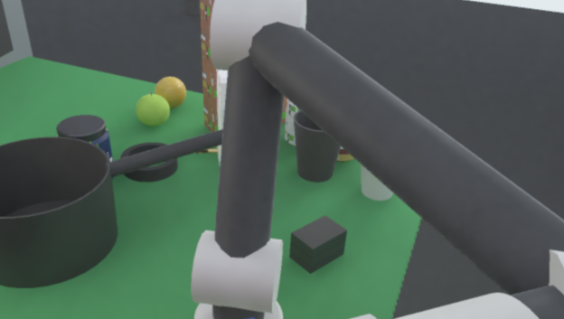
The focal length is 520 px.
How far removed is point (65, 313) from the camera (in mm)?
630

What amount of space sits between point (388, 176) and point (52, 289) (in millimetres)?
486

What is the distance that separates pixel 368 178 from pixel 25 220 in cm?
50.9

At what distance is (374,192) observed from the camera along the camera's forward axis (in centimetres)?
86.2

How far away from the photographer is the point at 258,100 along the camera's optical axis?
0.510 m

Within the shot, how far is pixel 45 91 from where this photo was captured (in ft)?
3.868

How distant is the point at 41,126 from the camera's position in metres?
1.038

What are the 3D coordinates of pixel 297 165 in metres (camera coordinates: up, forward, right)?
(-0.011, 0.918, 0.028)

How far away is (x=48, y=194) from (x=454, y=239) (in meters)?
0.663

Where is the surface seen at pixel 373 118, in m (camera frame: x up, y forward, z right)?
(0.031, 0.403, 0.071)

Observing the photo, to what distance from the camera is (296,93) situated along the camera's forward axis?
45.9 centimetres

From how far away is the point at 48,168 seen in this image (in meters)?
0.791

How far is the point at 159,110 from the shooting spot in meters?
1.027

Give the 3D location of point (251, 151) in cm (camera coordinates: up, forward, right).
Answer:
(0.8, 51.6, -3.0)

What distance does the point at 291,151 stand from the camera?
3.278ft
